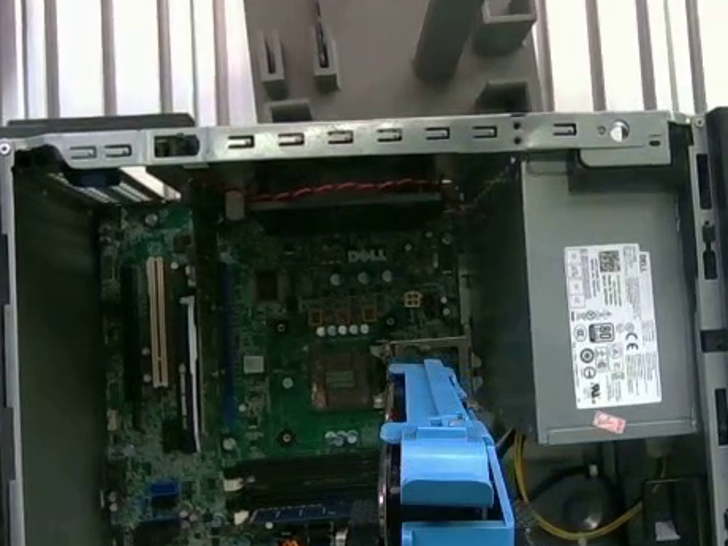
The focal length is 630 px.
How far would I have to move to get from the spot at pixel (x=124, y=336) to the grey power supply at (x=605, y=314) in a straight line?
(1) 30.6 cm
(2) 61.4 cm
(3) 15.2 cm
(1)
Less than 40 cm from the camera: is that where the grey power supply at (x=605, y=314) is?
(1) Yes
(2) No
(1)
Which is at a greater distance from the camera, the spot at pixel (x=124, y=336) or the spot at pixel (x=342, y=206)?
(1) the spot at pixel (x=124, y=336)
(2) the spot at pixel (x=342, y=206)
(1)
